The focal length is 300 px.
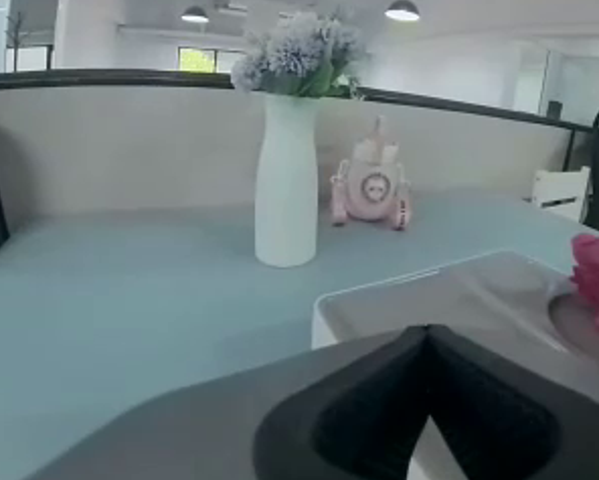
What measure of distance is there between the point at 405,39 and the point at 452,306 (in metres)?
5.745

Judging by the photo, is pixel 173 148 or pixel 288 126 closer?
pixel 288 126

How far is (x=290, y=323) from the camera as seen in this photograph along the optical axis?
1.199 ft

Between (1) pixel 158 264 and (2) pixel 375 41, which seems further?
(2) pixel 375 41

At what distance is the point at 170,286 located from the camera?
1.383 feet

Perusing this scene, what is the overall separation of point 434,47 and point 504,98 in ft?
5.400

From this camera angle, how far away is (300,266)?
18.45 inches

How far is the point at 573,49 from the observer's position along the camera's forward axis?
8.126 ft

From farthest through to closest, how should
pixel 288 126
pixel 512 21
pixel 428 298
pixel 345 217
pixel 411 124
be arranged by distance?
pixel 512 21, pixel 411 124, pixel 345 217, pixel 288 126, pixel 428 298

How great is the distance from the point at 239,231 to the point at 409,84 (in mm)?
5377

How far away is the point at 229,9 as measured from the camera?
4.976 meters

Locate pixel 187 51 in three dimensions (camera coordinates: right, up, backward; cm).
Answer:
(-226.9, 322.0, -513.7)

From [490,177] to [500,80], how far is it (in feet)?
12.685

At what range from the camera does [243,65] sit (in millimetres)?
344

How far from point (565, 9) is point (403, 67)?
121.97 inches

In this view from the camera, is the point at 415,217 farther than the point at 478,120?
No

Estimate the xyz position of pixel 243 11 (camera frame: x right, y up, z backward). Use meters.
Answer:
(-1.391, 4.202, -5.094)

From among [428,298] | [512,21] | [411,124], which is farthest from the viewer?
[512,21]

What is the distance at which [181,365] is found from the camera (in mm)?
312

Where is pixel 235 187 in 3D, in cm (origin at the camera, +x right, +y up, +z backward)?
(-13.1, 10.3, -64.4)

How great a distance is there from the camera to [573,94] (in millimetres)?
2839

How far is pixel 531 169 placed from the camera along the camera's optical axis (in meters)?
0.870

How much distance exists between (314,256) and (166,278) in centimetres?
20.9
